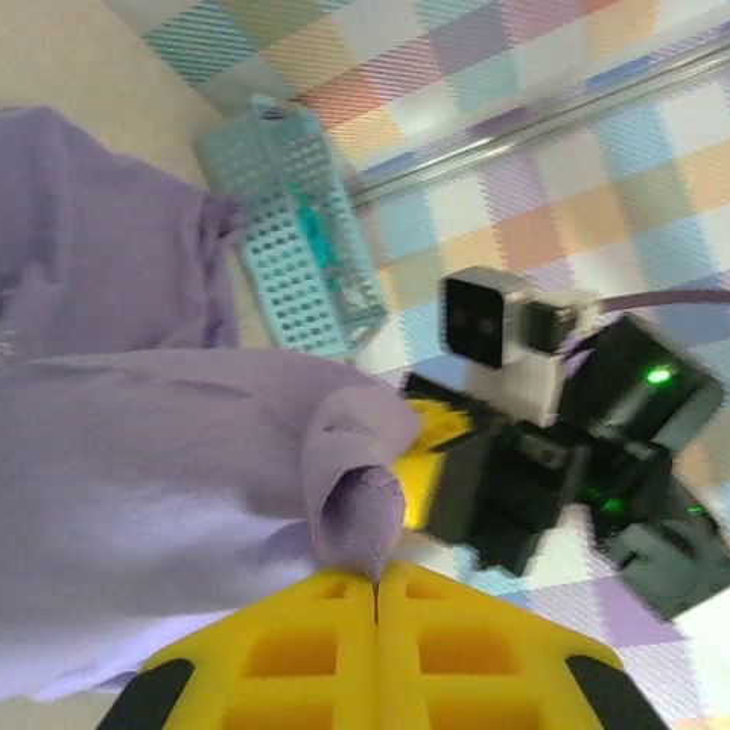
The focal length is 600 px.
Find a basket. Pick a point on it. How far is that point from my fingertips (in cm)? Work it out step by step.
Where the fingertips would meet: at (376, 592), depth ≈ 9.3 cm
Basket: at (311, 269), depth ≈ 63.2 cm
Ahead = object depth - fingertip depth = 63.2 - 9.3 = 53.9 cm
Right of the fingertips ≈ -6.5 cm
Down from the fingertips ≈ -13.8 cm
Distance = √(ahead² + right² + down²) = √(53.9² + (-6.5)² + (-13.8)²) = 56.0 cm
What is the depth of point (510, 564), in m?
0.272
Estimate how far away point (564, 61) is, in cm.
78.4
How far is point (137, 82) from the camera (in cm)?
56.1
